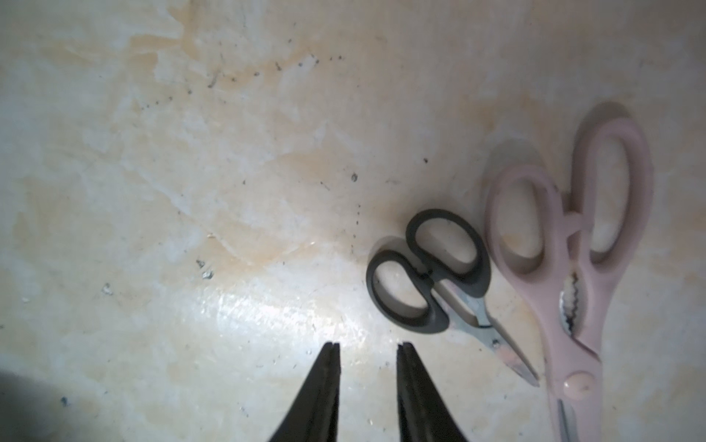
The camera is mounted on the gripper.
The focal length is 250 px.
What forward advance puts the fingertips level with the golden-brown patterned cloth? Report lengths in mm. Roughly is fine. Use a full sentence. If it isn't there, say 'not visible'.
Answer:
not visible
The pink scissors at (594, 313), left or right of the fingertips, and how much? Report lengths in mm. Roughly is fine. Use a full sentence. If it isn't there, say 'not visible'.
Answer:
With respect to the gripper tips, the lateral displacement of the pink scissors at (594, 313) is 119 mm right.
